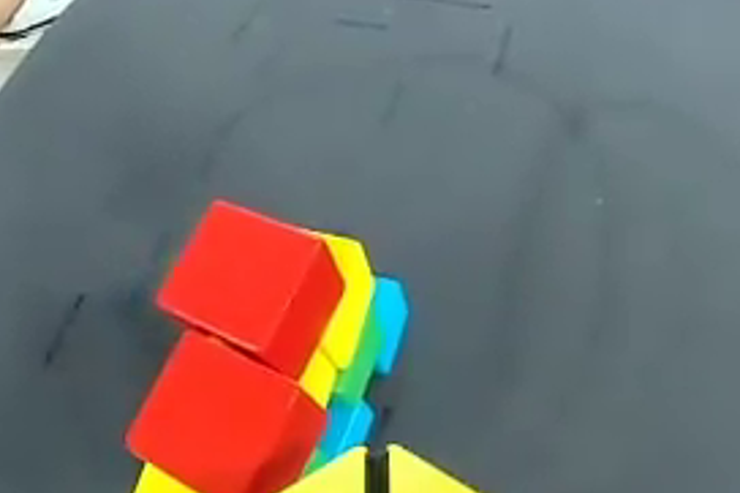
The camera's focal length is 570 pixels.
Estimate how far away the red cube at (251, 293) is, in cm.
13.2
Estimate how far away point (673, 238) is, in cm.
24.2
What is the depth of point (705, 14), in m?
0.31
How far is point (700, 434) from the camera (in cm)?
19.9
